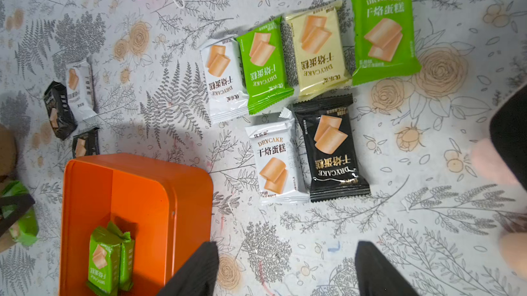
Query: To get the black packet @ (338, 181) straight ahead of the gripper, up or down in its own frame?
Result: down
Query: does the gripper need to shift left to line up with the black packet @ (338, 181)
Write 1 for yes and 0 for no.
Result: 0
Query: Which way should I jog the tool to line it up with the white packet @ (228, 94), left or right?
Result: left
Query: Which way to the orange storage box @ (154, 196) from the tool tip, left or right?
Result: left
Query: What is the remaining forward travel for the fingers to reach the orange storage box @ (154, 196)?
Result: about 16.0 cm
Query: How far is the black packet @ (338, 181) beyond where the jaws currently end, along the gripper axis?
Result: about 9.1 cm
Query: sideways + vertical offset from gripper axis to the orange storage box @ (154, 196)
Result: 17.9 cm to the left, then 11.8 cm down
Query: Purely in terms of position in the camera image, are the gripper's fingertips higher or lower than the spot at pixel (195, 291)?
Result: higher
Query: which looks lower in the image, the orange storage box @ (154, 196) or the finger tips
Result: the finger tips
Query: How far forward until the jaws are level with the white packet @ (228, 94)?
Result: about 16.4 cm
